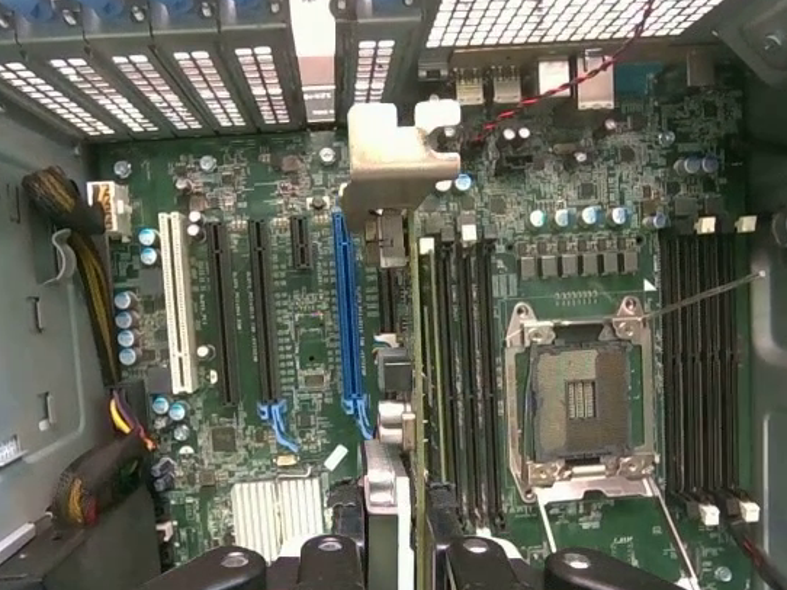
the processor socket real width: 3.0 in
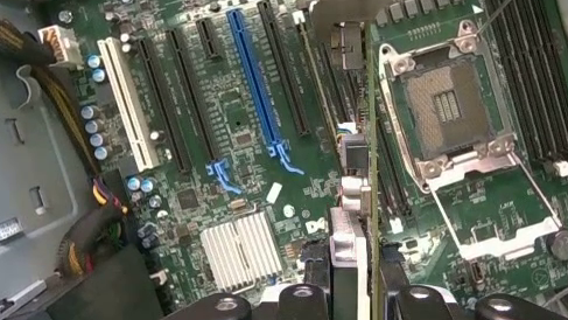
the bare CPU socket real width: 3.0 in
